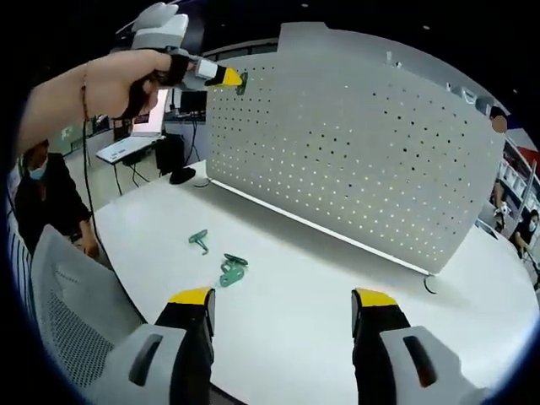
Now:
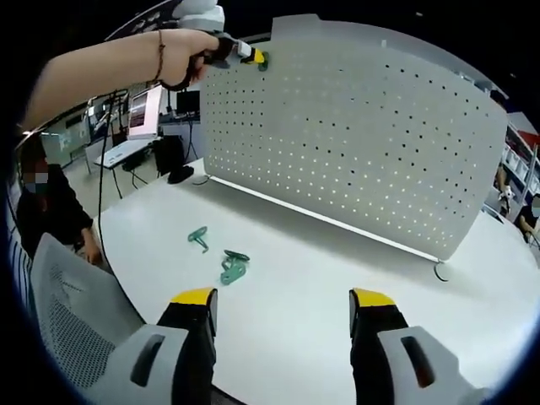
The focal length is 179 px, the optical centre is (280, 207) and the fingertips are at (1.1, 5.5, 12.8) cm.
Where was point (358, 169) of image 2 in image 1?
[355, 183]
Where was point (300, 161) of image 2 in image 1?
[301, 172]
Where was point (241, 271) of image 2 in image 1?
[240, 275]
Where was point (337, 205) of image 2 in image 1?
[333, 216]
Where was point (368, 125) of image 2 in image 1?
[367, 142]
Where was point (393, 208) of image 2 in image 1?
[387, 222]
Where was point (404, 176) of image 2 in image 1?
[399, 192]
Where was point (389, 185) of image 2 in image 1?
[384, 199]
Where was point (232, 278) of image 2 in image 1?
[231, 280]
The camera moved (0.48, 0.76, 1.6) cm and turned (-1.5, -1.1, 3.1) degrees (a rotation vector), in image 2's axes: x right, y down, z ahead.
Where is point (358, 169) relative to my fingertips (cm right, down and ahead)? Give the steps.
In image 1: (355, 183)
Lens distortion: small
Without the rotation = (355, 183) rotated by (1.5, 1.1, -3.1) degrees = (358, 174)
Shift in y = 174 - 169 = 5 px, too small to triangulate
Depth by eye ≈ 29.9 cm
Right of the camera ≈ 14.1 cm
Down from the camera ≈ -7.0 cm
Offset = (right, down, depth) - fingertips = (14.1, -7.0, 29.9) - (1.1, 5.5, 12.8) = (13.0, -12.5, 17.1) cm
Between the fingers? no
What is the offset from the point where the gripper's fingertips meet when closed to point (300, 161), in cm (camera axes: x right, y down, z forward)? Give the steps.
In image 1: (301, 172)
Lens distortion: small
Without the rotation = (301, 172) rotated by (1.5, 1.1, -3.1) degrees = (303, 166)
Shift in y = 166 - 161 = 5 px, too small to triangulate
Depth by eye ≈ 35.0 cm
Right of the camera ≈ 4.1 cm
Down from the camera ≈ -9.2 cm
Offset = (right, down, depth) - fingertips = (4.1, -9.2, 35.0) - (1.1, 5.5, 12.8) = (3.0, -14.7, 22.2) cm
Between the fingers? no
